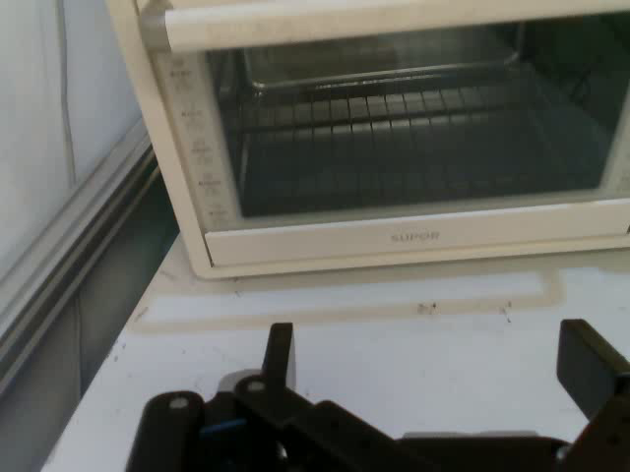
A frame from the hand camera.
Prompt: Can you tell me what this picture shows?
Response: A cream countertop oven sits on a stained white surface beside a pale wall, with parts of a black gripper in the foreground.

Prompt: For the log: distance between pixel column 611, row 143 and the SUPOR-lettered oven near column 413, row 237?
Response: 18.4cm

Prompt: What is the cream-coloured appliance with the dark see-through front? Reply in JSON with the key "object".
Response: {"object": "toaster oven"}

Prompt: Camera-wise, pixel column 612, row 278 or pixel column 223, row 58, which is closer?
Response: Pixel column 223, row 58

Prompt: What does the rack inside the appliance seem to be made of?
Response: The rack seems to be made of metal wire.

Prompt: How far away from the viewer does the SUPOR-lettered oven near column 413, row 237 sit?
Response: 56.1cm

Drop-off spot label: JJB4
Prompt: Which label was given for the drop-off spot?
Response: JJB4

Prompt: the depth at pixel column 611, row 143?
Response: 50.6cm

